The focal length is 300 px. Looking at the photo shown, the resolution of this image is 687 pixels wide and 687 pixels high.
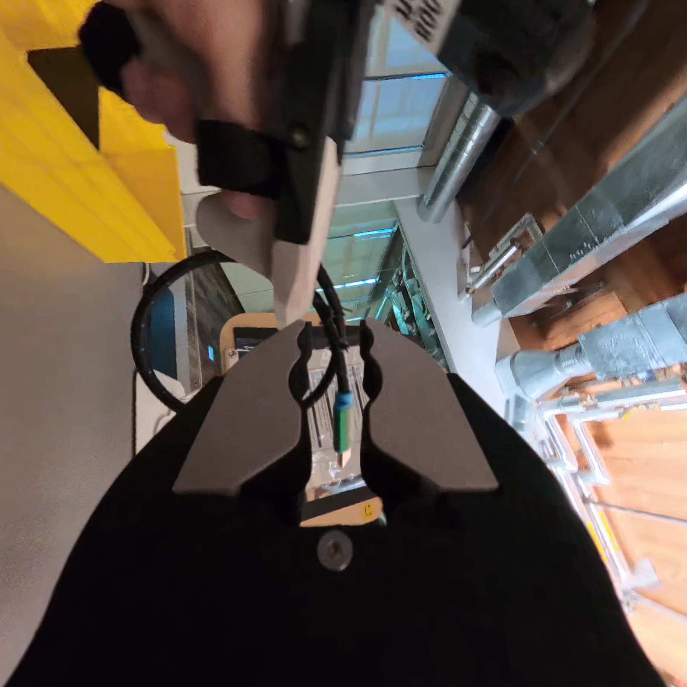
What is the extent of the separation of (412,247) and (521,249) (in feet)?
4.15

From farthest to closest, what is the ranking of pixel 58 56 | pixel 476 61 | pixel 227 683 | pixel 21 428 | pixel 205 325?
pixel 205 325 > pixel 58 56 > pixel 21 428 > pixel 476 61 > pixel 227 683

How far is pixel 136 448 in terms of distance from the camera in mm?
398

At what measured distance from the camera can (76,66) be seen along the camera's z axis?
320mm

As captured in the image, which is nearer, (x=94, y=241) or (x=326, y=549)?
(x=326, y=549)

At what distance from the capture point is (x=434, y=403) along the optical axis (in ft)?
0.28

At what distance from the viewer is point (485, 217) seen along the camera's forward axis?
2.94 meters

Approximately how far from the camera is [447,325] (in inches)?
123.07

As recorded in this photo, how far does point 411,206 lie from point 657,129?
7.802 ft

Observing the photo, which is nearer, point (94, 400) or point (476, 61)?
point (476, 61)

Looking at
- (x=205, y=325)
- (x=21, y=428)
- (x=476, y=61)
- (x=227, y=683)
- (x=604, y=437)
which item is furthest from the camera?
(x=205, y=325)

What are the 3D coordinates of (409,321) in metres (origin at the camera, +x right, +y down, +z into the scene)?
(1.042, -0.344, 4.778)

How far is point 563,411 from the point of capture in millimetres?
2321

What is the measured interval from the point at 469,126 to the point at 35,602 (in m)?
3.31

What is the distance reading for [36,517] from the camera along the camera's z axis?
0.814ft

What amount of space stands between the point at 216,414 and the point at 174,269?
0.330 ft

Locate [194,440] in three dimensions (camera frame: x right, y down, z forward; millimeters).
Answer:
(-37, 24, 74)

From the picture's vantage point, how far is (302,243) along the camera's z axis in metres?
0.12

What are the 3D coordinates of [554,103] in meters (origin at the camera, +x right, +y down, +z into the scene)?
(1.738, -1.982, 2.488)

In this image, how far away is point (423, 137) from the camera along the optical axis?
334.4cm

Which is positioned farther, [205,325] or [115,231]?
[205,325]

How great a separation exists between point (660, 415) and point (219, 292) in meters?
4.82

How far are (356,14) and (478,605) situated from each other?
0.15 m
